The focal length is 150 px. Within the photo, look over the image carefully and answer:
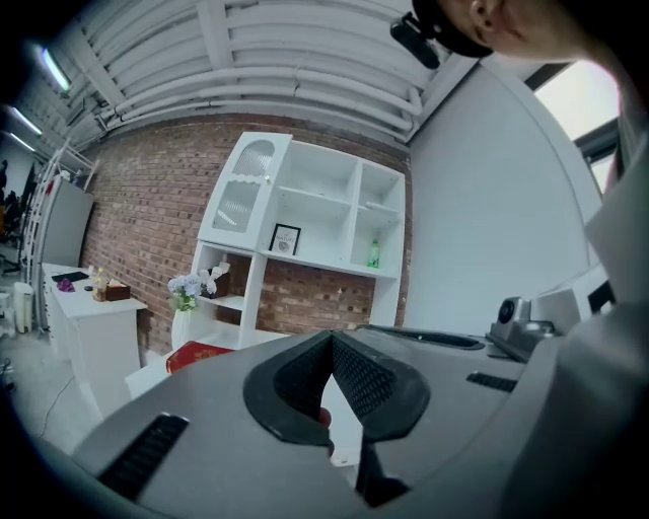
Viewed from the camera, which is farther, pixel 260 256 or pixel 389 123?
pixel 389 123

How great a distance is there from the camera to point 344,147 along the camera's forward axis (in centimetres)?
113.8

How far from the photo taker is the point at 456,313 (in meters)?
0.686

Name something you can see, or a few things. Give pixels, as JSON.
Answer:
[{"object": "arched glass cabinet door", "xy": [249, 193]}]

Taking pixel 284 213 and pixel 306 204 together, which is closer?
pixel 306 204

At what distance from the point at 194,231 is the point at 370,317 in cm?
131.7

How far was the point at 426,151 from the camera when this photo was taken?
1.052m

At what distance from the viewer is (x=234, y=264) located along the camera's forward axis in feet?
2.858

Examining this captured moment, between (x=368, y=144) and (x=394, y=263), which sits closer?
(x=394, y=263)

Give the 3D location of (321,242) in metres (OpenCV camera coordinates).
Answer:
(-0.031, -0.086, 0.919)

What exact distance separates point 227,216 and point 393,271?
85.7cm

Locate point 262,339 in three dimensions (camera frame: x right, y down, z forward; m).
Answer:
(-0.376, 0.478, 0.787)

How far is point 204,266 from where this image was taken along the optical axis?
24.27 inches

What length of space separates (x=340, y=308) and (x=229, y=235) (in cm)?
75.6

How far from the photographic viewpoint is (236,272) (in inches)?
34.19

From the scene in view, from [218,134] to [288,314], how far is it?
160.7 centimetres

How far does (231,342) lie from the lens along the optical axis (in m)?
0.680

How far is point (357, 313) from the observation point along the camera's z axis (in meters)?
0.976
